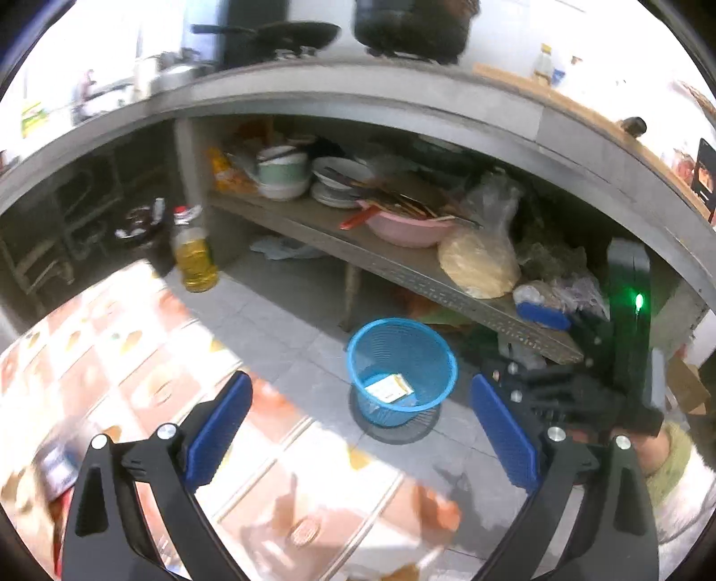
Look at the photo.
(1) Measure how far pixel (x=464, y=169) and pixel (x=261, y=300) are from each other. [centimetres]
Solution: Roughly 83.0 centimetres.
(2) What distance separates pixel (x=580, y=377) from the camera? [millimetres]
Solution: Roughly 119 millimetres.
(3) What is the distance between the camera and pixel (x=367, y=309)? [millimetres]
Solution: Roughly 979 millimetres.
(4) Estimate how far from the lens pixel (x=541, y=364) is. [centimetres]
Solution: Roughly 58.3 centimetres.
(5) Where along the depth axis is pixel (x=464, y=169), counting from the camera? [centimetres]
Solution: Roughly 71.2 centimetres.
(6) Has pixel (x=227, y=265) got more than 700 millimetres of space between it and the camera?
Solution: Yes.
